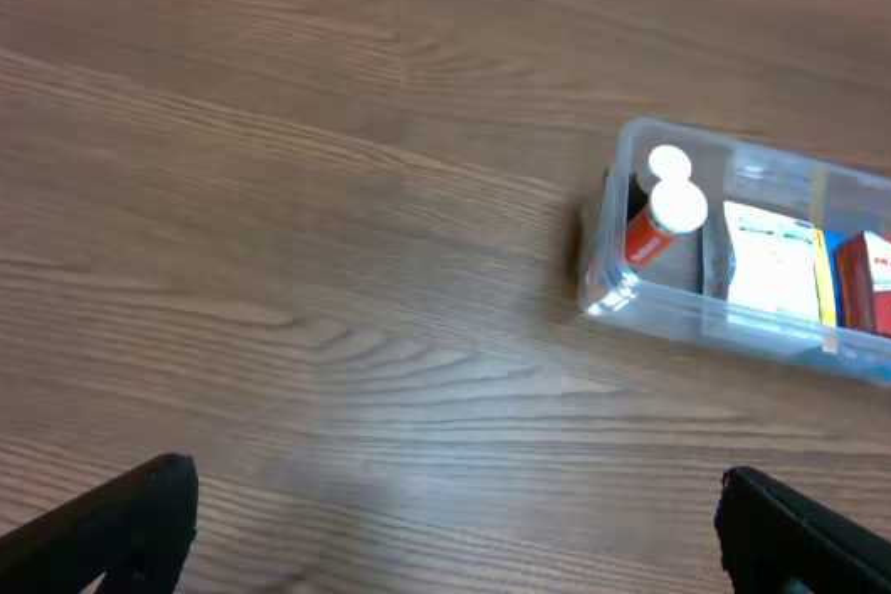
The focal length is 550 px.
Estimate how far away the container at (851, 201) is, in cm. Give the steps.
Real span: about 15.3 cm
Opposite edges: (772, 359), (817, 160)
Span in pixels = sqrt((817 - 772)^2 + (359 - 160)^2) = 204 px
Distance from the camera = focal length * real span / span in pixels = 550 * 15.3 / 204 = 41.2 cm
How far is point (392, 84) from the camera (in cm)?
48.2
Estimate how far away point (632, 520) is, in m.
0.393
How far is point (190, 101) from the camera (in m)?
0.445
